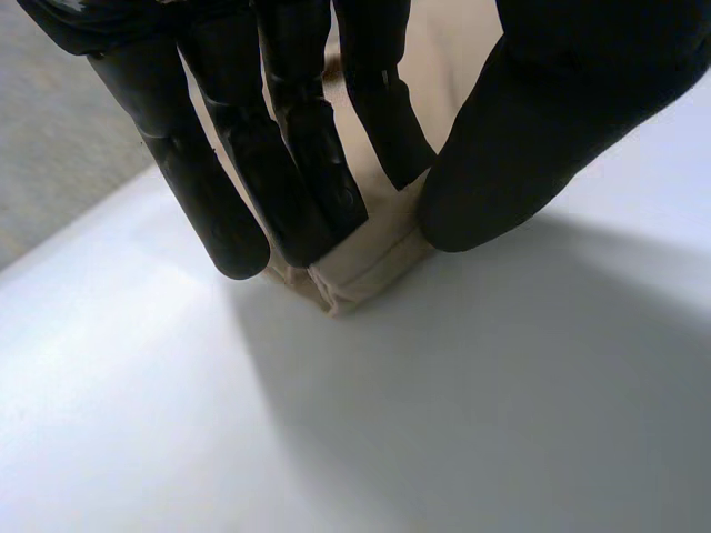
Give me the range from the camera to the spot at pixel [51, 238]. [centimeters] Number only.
55
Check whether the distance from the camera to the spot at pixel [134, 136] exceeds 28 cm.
Yes.
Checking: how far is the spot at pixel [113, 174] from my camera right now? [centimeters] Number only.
56
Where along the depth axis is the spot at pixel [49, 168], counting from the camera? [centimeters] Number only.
53
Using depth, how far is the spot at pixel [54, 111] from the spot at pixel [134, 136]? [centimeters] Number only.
9
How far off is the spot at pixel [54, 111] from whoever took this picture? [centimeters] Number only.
51
